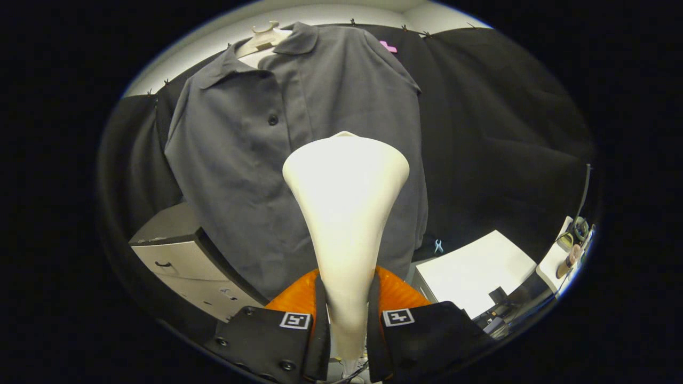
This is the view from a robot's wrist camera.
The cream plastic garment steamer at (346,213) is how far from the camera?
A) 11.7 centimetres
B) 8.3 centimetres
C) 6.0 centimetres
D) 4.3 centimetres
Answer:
A)
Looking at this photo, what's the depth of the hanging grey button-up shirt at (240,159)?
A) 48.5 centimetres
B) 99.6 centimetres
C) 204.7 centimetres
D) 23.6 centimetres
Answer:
D)
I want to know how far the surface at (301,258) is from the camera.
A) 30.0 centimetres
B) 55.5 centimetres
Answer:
A)
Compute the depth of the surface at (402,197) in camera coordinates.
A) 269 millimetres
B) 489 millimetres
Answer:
A)
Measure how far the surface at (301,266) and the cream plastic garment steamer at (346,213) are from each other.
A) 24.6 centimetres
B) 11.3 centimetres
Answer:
A)
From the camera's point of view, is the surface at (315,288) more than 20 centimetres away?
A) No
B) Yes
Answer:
A)
